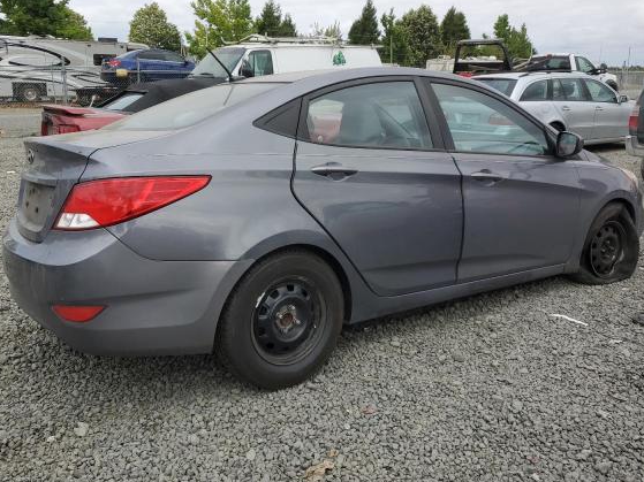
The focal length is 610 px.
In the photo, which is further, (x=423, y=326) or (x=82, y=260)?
(x=423, y=326)

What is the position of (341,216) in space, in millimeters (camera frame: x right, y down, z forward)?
(96, -119, 3009)

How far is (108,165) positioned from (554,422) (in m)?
2.26

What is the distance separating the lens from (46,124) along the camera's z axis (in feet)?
23.8

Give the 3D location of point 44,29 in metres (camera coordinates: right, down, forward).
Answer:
(-17.18, -13.12, 37.40)

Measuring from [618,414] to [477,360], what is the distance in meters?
0.74

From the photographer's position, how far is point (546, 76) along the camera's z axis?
10.7m

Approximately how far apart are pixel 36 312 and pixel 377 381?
1.66 metres

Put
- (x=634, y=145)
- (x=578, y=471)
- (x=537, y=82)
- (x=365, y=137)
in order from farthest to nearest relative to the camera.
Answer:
1. (x=537, y=82)
2. (x=634, y=145)
3. (x=365, y=137)
4. (x=578, y=471)

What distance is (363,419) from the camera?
2794mm

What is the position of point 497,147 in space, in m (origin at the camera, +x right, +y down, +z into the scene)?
(1.09, -0.58, 3.86)

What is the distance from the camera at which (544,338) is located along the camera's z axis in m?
3.62

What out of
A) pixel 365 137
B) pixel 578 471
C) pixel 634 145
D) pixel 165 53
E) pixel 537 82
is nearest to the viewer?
pixel 578 471

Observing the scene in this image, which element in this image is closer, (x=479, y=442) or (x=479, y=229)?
(x=479, y=442)

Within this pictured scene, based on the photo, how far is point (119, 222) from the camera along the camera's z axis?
2520 millimetres

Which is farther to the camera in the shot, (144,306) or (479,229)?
(479,229)

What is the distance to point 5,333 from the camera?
361 centimetres

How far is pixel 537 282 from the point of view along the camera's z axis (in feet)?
15.0

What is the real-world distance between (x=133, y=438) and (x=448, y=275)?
1.92 metres

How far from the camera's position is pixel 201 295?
264 cm

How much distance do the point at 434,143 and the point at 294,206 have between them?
1086 millimetres

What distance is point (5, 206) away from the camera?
682 centimetres

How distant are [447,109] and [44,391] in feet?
8.81
